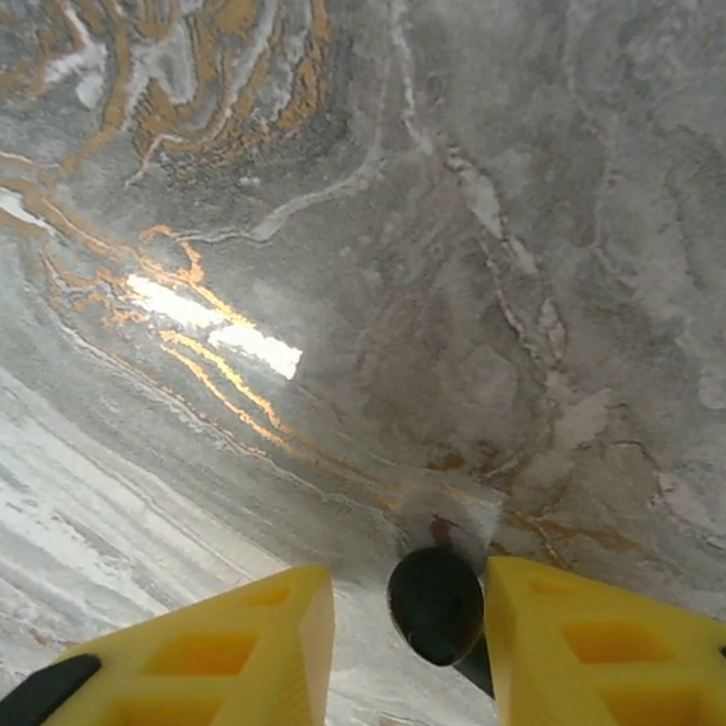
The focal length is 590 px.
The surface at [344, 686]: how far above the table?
Its height is 0.0 cm.
